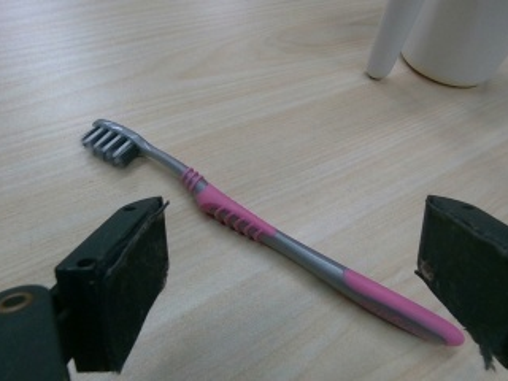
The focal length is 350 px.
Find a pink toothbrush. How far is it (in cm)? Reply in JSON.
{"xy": [116, 143], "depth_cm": 16.3}
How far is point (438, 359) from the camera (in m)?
0.13
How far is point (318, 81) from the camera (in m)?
0.23
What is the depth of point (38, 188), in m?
0.15
